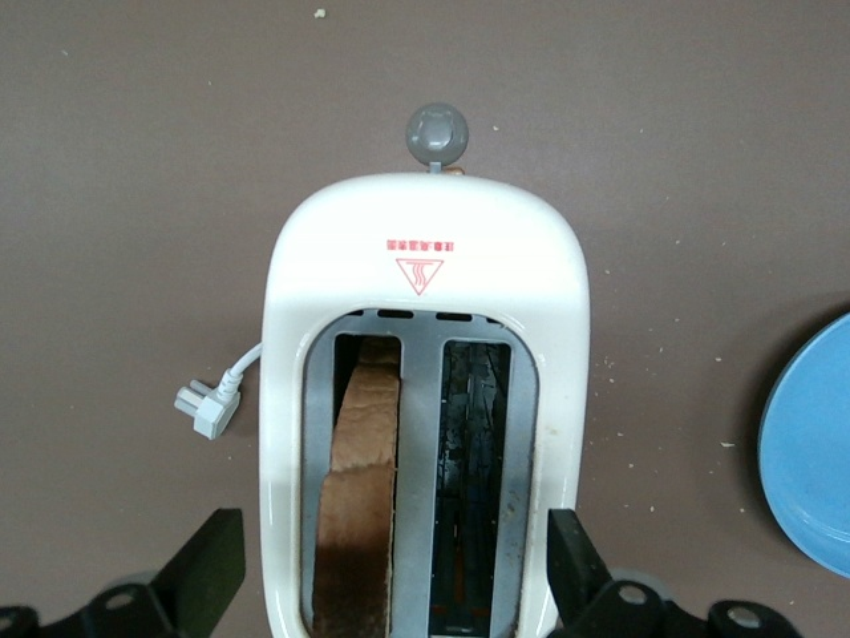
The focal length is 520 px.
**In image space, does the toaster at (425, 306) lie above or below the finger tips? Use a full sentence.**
The toaster at (425, 306) appears above the finger tips in the image.

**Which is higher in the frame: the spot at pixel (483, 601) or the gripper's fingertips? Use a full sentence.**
The gripper's fingertips are higher in the frame.

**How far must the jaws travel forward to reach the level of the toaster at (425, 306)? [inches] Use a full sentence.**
Along where the gripper points, the separation between its tips and the toaster at (425, 306) is 1.2 in.

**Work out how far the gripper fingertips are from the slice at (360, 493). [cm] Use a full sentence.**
From the fingertips, the distance to the slice at (360, 493) comes to 3.2 cm.

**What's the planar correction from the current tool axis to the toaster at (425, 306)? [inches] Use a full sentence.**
The sideways and vertical offset from the gripper's axis to the toaster at (425, 306) is 0.3 in right and 2.6 in up.

